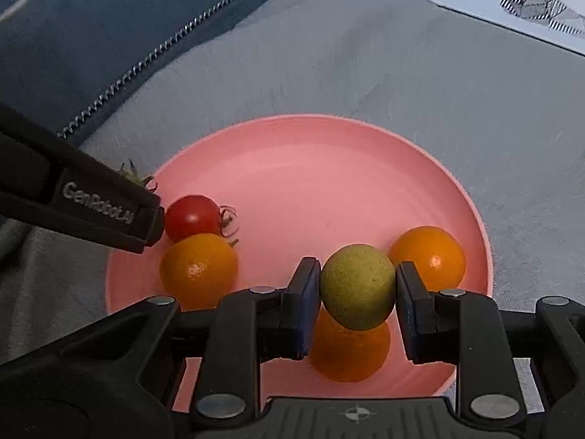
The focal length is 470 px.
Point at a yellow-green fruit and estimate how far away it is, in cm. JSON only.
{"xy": [358, 274], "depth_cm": 12.9}
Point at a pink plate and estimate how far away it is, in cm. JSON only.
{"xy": [309, 184], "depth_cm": 27.6}
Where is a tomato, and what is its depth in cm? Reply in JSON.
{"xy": [192, 215], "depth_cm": 23.4}
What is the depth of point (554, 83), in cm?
36.2
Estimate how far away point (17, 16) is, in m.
0.205
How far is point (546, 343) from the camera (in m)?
0.080
